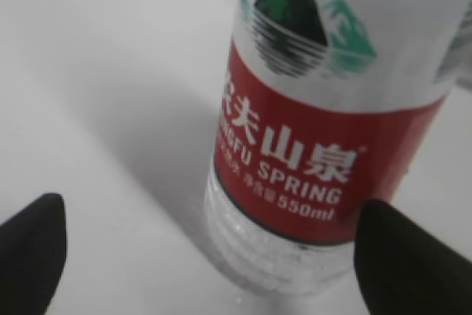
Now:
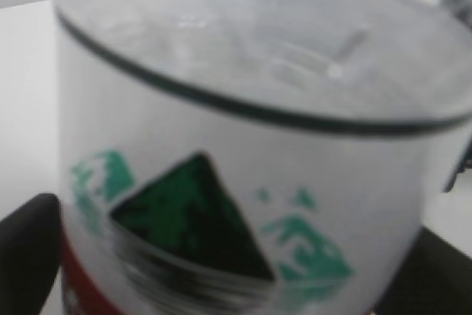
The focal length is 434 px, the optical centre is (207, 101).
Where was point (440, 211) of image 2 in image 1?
out of view
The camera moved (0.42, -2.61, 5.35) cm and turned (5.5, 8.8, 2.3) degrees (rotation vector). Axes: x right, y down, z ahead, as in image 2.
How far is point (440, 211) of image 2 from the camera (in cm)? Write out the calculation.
Match in image 1: out of view, so can't triangulate
Depth by eye ≈ 21.8 cm
